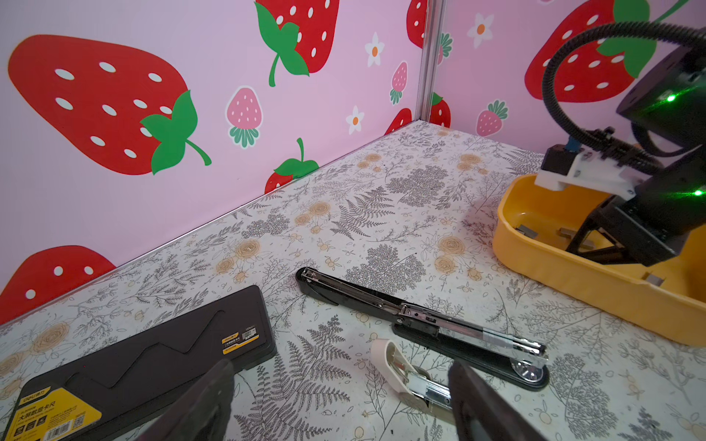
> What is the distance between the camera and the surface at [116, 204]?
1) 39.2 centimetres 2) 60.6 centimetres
1
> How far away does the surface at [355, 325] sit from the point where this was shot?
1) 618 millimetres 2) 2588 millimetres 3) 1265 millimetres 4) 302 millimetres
4
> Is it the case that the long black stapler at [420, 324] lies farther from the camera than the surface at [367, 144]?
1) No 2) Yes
1
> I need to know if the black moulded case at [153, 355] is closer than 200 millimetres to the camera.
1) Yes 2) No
2
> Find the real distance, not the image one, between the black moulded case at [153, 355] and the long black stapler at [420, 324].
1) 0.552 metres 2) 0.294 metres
2
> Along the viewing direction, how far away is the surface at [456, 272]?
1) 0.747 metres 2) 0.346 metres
2
